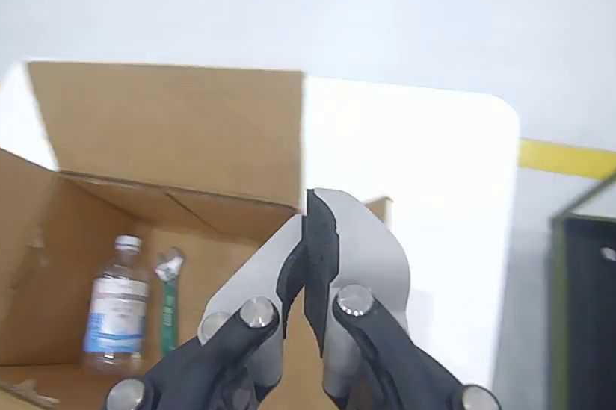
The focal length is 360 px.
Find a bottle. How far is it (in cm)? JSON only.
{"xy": [119, 293], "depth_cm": 45.7}
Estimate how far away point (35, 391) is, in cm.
34.7
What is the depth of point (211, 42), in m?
1.49
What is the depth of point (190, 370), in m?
0.07
